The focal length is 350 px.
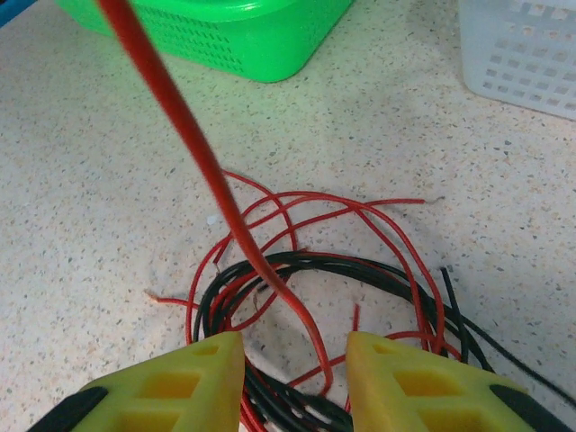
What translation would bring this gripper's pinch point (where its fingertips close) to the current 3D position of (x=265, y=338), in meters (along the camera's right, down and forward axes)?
(-0.016, 0.039, 0.123)

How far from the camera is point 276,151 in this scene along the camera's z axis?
0.923 ft

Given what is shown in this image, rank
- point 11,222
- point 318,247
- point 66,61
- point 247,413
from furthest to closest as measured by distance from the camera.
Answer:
1. point 66,61
2. point 11,222
3. point 318,247
4. point 247,413

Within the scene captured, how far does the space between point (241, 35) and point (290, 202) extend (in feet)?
0.41

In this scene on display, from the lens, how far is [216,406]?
65 mm

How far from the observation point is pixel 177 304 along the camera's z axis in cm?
23.7

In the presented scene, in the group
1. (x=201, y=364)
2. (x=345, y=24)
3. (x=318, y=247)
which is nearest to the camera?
(x=201, y=364)

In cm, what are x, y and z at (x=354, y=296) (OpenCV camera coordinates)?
(4.0, 4.8, 21.8)

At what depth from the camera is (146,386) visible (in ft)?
0.22

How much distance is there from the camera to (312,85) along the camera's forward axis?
306 millimetres

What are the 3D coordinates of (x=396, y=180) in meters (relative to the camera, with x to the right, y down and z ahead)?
(0.076, -0.028, 0.249)

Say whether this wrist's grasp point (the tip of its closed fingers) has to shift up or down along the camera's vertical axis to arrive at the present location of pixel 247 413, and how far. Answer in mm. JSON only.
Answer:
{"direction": "down", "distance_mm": 60}

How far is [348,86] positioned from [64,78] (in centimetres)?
31.1

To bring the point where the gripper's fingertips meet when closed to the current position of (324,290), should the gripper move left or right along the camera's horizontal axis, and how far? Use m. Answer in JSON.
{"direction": "right", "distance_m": 0.021}

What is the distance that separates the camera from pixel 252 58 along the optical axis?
278mm

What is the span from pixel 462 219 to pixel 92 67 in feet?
1.30

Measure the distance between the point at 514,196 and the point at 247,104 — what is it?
220 mm

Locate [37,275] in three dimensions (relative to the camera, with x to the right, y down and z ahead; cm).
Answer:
(-19.5, 4.3, 26.9)

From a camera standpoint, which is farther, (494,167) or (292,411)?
(494,167)

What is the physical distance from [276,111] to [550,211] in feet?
0.70

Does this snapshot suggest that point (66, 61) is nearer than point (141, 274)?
No

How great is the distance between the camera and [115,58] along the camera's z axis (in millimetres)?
381

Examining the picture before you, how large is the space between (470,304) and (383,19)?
0.27m

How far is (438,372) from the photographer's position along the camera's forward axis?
0.229 ft

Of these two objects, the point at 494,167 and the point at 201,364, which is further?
the point at 494,167

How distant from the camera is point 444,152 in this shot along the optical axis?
0.25 metres

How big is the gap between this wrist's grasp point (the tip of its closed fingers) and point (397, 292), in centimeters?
12.9
